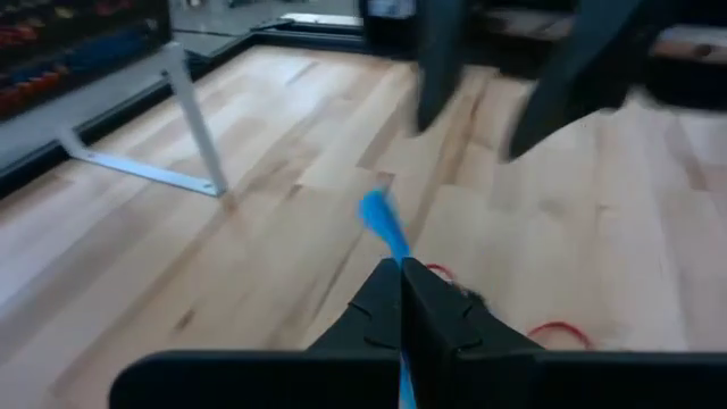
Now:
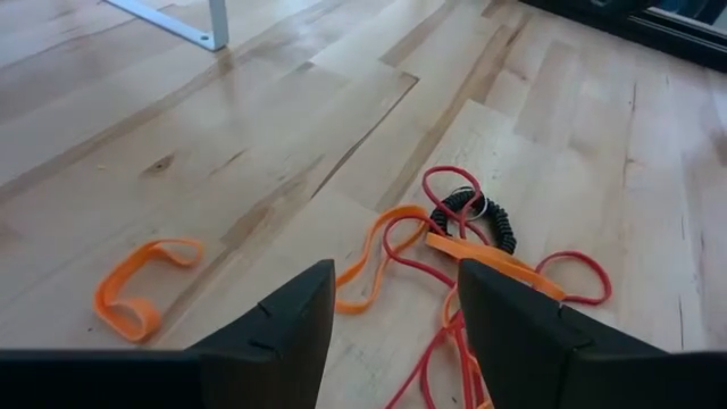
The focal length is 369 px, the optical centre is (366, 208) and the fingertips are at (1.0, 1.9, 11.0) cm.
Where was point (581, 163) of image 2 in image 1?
[552, 221]
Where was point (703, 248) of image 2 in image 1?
[684, 285]
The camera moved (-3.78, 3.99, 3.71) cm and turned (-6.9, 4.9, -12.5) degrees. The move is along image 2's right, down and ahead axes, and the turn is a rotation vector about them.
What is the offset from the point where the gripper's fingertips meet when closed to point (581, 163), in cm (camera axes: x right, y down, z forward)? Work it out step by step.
Match in image 1: (552, 221)
Lens distortion: small
Corrected for the turn = (552, 221) rotated by (6.9, -4.9, 12.5) degrees = (512, 212)
Parallax in x = 512 - 581 = -69 px
Pixels from centre = 512 - 366 = 146 px
Depth = (focal length * move right - pixels from centre * move ahead) / parallax = (369 * (-3.78) - 146 * 3.71) / (-69) = (-1394.82 - 541.66) / (-69) = -1936.48 / (-69) = 28.1 cm
Right of the camera = (x - centre x) * depth / focal length = (581 - 366) * 28.1 / 369 = 16.4 cm
Down from the camera = (y - centre y) * depth / focal length = (163 - 208) * 28.1 / 369 = -3.4 cm
Offset = (right, down, depth) - fingertips = (16.4, -3.4, 28.1) - (1.0, 1.9, 11.0) = (15.4, -5.3, 17.1) cm
Is that point where the fingertips would close? no
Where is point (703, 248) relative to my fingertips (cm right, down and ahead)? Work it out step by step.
Match in image 1: (684, 285)
Lens distortion: small
Corrected for the turn = (684, 285) rotated by (6.9, -4.9, 12.5) degrees = (609, 294)
Parallax in x = 609 - 703 = -94 px
Pixels from centre = 609 - 366 = 243 px
Depth = (focal length * move right - pixels from centre * move ahead) / parallax = (369 * (-3.78) - 243 * 3.71) / (-94) = (-1394.82 - 901.53) / (-94) = -2296.35 / (-94) = 24.4 cm
Right of the camera: about 22.6 cm
Down from the camera: about 2.7 cm
Offset = (right, down, depth) - fingertips = (22.6, 2.7, 24.4) - (1.0, 1.9, 11.0) = (21.6, 0.8, 13.4) cm
Is that point where the fingertips would close? no
